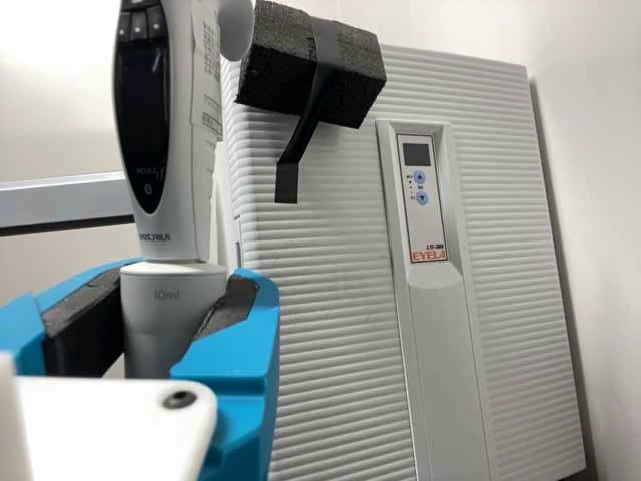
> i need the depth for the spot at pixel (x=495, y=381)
40 centimeters
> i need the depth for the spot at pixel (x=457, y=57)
44 centimeters
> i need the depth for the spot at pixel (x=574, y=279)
44 centimeters
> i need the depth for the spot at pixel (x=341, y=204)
37 centimeters
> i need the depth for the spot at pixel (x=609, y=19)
40 centimeters
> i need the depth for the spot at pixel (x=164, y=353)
11 centimeters
